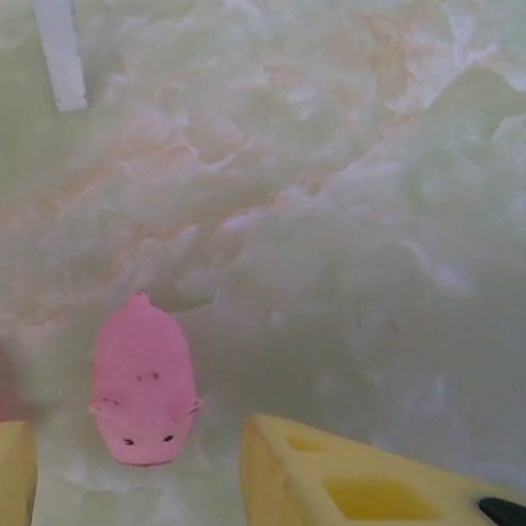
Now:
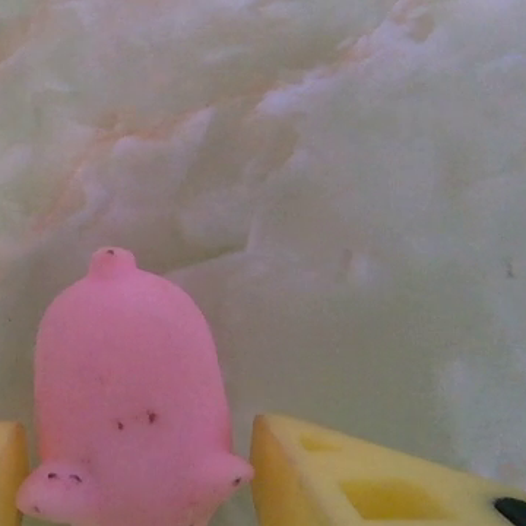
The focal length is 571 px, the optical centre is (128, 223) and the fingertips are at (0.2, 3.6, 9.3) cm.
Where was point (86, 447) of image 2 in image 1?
[121, 388]
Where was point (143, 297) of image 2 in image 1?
[154, 317]
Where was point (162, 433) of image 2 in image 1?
[161, 384]
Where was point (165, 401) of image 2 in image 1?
[163, 368]
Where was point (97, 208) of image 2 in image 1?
[130, 275]
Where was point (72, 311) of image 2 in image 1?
[116, 322]
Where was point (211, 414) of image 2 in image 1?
[186, 379]
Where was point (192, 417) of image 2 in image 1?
[176, 378]
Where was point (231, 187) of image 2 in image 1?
[205, 268]
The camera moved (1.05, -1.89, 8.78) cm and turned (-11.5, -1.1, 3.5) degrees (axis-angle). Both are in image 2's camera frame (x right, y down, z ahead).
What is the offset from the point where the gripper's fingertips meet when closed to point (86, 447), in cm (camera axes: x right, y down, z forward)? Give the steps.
Match in image 1: (121, 388)
Lens distortion: small
Corrected for the turn = (121, 388) rotated by (11.5, 1.1, -3.5) degrees = (138, 269)
Disparity in y = 269 - 447 = -178 px
Pixels from centre = 269 - 223 = 46 px
Depth = (focal length * move down - pixels from centre * move ahead) / disparity = (571 * (-1.89) - 46 * 8.78) / (-178) = (-1079.19 - 403.88) / (-178) = -1483.07 / (-178) = 8.3 cm
Right of the camera = (x - centre x) * depth / focal length = (86 - 128) * 8.3 / 571 = -0.6 cm
Down from the camera = (y - centre y) * depth / focal length = (447 - 223) * 8.3 / 571 = 3.3 cm
From the fingertips = (right, down, depth) - fingertips = (-0.6, 3.3, 8.3) - (0.2, 3.6, 9.3) = (-0.8, -0.3, -1.0) cm
Would closing now pinch that exact spot? yes
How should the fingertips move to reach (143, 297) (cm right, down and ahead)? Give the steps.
Match in image 1: (154, 317)
Lens distortion: small
Corrected for the turn = (154, 317) rotated by (11.5, 1.1, -3.5) degrees = (167, 200)
Disparity in y = 200 - 297 = -97 px
Pixels from centre = 200 - 223 = -23 px
Depth = (focal length * move down - pixels from centre * move ahead) / disparity = (571 * (-1.89) - (-23) * 8.78) / (-97) = (-1079.19 - (-201.94)) / (-97) = -877.25 / (-97) = 9.0 cm
Right of the camera = (x - centre x) * depth / focal length = (143 - 128) * 9.0 / 571 = 0.2 cm
Down from the camera = (y - centre y) * depth / focal length = (297 - 223) * 9.0 / 571 = 1.2 cm
From the fingertips = (right, down, depth) - fingertips = (0.2, 1.2, 9.0) - (0.2, 3.6, 9.3) = (0.0, -2.4, -0.3) cm
Would closing now pinch that exact spot? no
